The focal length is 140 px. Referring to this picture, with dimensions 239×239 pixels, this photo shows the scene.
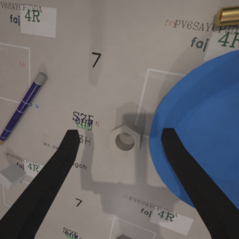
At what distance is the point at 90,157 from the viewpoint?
0.606 ft

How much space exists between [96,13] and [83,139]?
0.14 meters

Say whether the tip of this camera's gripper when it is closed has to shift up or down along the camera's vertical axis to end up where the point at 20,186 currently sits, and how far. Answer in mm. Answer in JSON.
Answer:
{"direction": "down", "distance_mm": 97}

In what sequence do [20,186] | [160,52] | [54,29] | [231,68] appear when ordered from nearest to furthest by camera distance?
[231,68]
[160,52]
[54,29]
[20,186]

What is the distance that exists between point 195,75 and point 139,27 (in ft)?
0.23

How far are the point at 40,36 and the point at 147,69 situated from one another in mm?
128

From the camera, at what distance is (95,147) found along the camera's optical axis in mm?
179

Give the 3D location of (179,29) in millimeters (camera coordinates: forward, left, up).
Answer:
(126, -54, 81)

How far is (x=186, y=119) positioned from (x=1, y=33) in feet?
0.78

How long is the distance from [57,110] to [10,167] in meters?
0.13

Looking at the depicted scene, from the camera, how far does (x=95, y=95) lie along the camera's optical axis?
0.16m

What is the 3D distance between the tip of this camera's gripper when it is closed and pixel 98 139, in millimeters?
51

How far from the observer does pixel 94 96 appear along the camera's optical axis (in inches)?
6.39

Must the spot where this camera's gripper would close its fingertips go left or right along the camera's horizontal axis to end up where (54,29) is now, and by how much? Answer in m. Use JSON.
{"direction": "left", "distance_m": 0.073}

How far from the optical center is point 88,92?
163 millimetres

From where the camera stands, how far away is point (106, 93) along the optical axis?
15.8 cm

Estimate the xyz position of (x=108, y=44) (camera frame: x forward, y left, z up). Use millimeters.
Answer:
(144, 11, 77)

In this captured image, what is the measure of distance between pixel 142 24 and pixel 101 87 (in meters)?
0.07

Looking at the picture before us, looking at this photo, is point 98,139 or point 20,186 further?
point 20,186

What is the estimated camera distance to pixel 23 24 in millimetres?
162

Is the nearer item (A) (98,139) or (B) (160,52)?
(B) (160,52)

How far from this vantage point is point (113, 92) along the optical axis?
155 mm

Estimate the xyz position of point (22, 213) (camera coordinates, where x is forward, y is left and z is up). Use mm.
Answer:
(77, 53, -51)

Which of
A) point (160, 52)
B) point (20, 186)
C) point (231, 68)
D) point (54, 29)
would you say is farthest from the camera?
point (20, 186)

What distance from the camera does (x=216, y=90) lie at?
0.406 feet

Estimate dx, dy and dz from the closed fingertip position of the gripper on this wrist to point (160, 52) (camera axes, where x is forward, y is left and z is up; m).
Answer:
(0.001, -0.038, 0.079)

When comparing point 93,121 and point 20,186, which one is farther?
point 20,186
